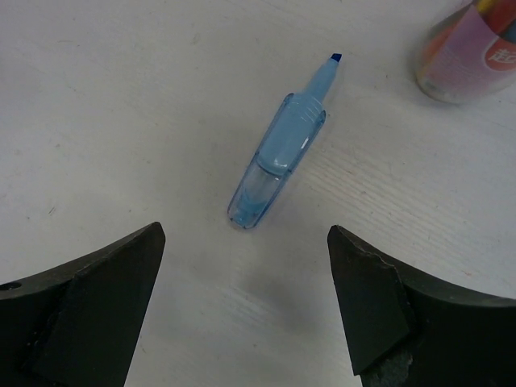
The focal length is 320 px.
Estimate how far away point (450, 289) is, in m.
0.076
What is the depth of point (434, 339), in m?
0.061
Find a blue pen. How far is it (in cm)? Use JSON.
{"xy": [278, 157], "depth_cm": 18.0}
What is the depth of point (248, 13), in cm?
19.7
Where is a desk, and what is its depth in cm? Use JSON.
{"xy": [121, 97], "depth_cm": 20.8}
